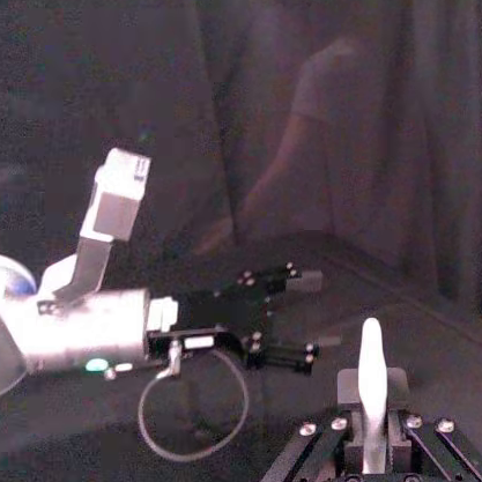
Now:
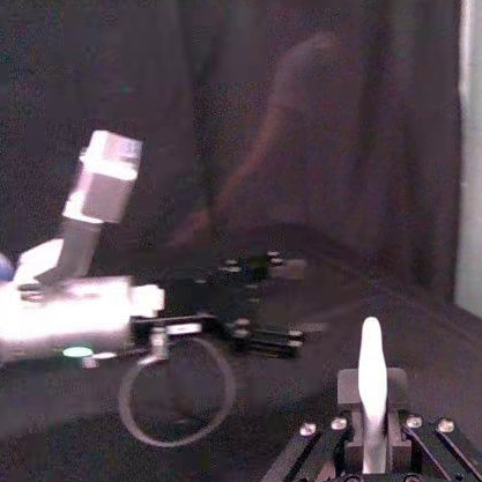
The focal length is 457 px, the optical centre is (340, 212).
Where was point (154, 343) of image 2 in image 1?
[170, 357]
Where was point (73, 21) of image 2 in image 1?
[98, 37]
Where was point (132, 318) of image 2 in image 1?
[146, 332]
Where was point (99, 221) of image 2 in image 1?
[111, 238]
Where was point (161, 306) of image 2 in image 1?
[175, 321]
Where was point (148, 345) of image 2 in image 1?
[166, 357]
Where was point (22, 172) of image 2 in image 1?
[52, 184]
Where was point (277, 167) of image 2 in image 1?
[299, 174]
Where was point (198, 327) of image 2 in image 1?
[211, 341]
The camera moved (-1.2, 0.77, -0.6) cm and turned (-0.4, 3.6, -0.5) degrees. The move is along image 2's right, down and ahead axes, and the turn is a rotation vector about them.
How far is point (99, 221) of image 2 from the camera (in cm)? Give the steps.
Same point in image 1: (111, 238)
Lens distortion: small
Corrected for the turn = (111, 238) rotated by (0.4, -3.6, 0.5) degrees = (74, 233)
Disparity in x = 74 - 99 = -25 px
Pixels from centre = 74 - 340 = -266 px
Depth = (focal length * move right - pixels from centre * move ahead) / disparity = (457 * (-1.2) - (-266) * (-0.6)) / (-25) = (-548.4 - 159.6) / (-25) = -708 / (-25) = 28.3 cm
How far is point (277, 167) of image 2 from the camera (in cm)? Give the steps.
Same point in image 1: (299, 174)
Lens distortion: small
Corrected for the turn = (299, 174) rotated by (0.4, -3.6, 0.5) degrees = (270, 170)
Disparity in x = 270 - 277 = -7 px, too small to triangulate
Depth ≈ 88.3 cm
